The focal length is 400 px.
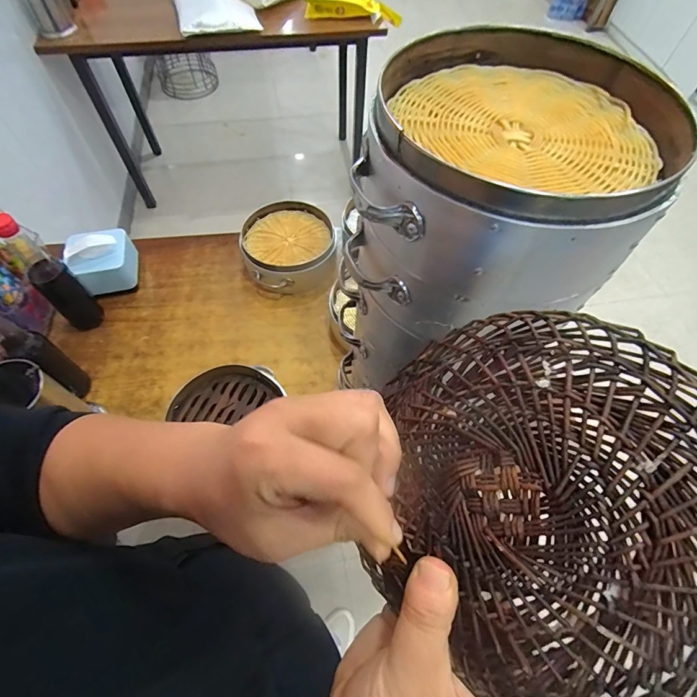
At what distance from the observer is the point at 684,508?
0.476ft

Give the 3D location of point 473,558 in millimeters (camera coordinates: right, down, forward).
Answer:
(55, 93, 176)

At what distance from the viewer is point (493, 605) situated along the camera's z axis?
0.558 ft

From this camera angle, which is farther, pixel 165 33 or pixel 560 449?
pixel 165 33

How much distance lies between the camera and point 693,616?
0.138 metres

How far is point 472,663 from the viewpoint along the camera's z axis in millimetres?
176

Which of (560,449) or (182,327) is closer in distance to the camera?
(560,449)

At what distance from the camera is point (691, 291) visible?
1.914 meters

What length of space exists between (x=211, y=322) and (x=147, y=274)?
0.194m

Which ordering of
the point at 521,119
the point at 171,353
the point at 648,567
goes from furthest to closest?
the point at 171,353 → the point at 521,119 → the point at 648,567

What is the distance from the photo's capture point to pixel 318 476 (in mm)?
168

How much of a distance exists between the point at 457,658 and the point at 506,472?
0.288 feet

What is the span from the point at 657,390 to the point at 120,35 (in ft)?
6.054

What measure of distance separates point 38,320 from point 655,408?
35.24 inches

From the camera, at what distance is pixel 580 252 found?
0.256 m

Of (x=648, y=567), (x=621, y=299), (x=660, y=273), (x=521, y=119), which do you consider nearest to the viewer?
(x=648, y=567)

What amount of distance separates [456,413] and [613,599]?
0.090 m

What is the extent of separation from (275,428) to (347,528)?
0.060 meters

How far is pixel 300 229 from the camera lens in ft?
2.759

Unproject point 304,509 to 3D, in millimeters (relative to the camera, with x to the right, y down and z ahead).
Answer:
(-21, 76, 188)

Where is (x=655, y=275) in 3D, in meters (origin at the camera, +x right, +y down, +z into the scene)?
(1.576, -0.377, 2.044)

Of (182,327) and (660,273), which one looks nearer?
(182,327)

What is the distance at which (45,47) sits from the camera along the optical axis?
1.273 m
